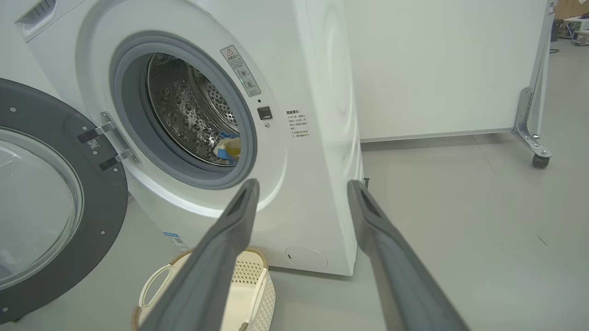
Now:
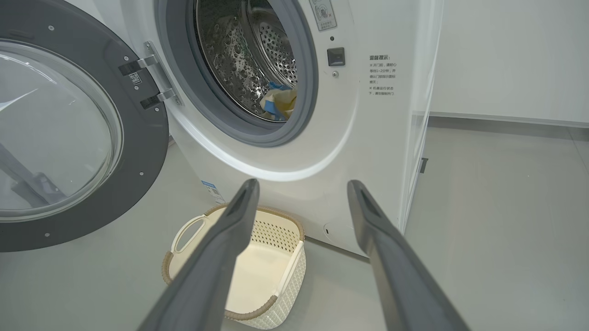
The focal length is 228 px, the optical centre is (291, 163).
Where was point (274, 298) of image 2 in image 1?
[245, 325]
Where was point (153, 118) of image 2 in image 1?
[112, 178]
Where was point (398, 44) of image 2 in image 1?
[302, 103]
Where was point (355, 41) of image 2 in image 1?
[274, 102]
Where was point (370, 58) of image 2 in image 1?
[287, 112]
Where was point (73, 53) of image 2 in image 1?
[34, 129]
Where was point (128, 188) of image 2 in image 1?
[89, 249]
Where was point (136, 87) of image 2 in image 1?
[94, 152]
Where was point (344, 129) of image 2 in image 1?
[282, 164]
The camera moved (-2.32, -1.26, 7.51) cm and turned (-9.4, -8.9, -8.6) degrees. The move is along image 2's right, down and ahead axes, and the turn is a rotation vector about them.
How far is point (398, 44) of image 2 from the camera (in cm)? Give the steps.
Same point in image 1: (302, 103)
Lens distortion: small
Corrected for the turn = (302, 103) rotated by (9.4, 8.9, 8.6) degrees = (352, 64)
Shift in x = 352 - 398 = -46 px
Pixels from centre = 352 - 291 = 61 px
Depth = (focal length * move right - pixels from centre * move ahead) / shift = (228 * (-2.32) - 61 * 7.51) / (-46) = (-528.96 - 458.11) / (-46) = -987.07 / (-46) = 21.5 cm
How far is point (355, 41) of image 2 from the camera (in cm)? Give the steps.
Same point in image 1: (274, 102)
Lens distortion: small
Corrected for the turn = (274, 102) rotated by (9.4, 8.9, 8.6) degrees = (322, 60)
Shift in x = 322 - 355 = -33 px
Pixels from centre = 322 - 291 = 31 px
Depth = (focal length * move right - pixels from centre * move ahead) / shift = (228 * (-2.32) - 31 * 7.51) / (-33) = (-528.96 - 232.81) / (-33) = -761.77 / (-33) = 23.1 cm
